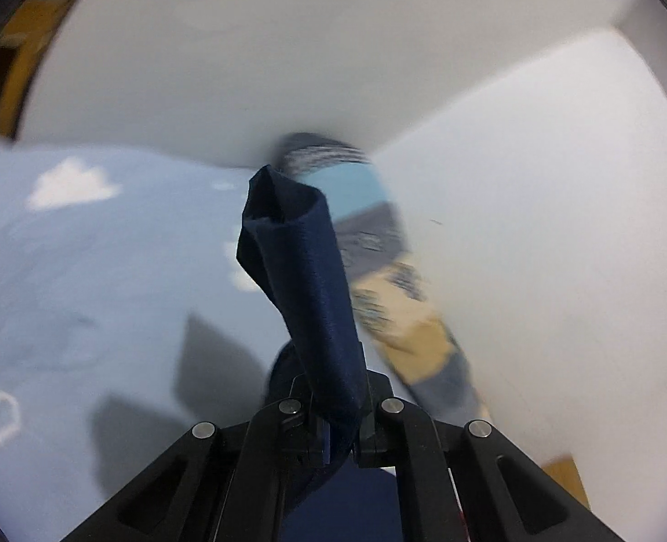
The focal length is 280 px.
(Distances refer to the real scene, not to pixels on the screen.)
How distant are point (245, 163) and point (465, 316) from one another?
1008 mm

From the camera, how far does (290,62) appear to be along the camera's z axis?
14.67 inches

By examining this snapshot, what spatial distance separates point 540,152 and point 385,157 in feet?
2.205

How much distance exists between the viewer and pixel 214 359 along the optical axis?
0.264 meters

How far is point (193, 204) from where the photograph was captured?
0.358 metres

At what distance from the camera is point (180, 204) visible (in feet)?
1.099

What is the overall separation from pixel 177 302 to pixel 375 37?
550 mm

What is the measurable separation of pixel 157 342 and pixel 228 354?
8.6 centimetres

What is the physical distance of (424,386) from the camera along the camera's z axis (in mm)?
624

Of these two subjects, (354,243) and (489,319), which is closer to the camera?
(354,243)

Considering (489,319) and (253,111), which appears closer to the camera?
(253,111)

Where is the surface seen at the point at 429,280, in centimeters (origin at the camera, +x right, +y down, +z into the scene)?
(39.5, 3.7, 111.7)

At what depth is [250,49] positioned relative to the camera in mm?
301

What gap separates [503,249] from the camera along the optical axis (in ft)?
3.227

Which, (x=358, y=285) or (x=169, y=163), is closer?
(x=169, y=163)

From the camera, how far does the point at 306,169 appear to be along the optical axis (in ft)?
2.062

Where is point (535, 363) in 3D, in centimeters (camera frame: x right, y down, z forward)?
(93.0, 42.0, 99.9)

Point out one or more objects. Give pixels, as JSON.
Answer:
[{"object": "sleeve", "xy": [305, 287]}]
